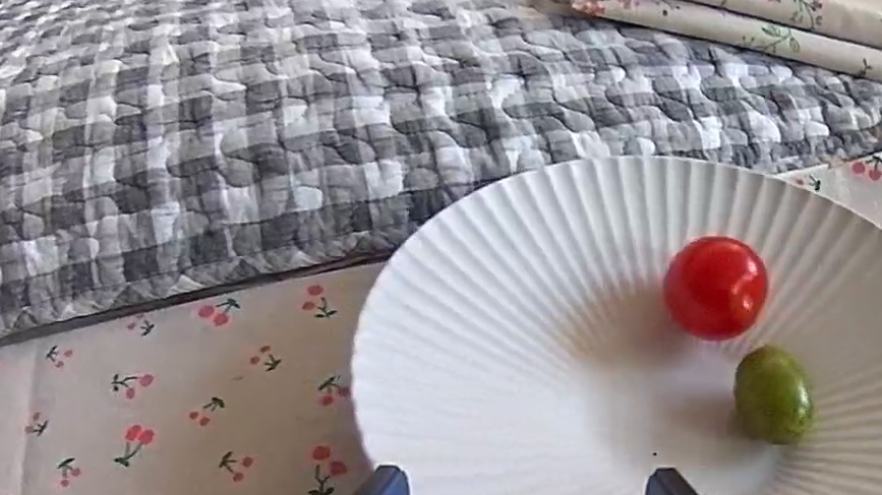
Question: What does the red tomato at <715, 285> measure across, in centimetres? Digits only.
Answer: 3.7

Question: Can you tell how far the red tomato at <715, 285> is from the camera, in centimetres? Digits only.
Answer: 25.5

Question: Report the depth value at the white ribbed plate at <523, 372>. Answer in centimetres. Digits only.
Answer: 25.4

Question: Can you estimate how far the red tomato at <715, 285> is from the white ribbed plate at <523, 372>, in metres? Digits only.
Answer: 0.072

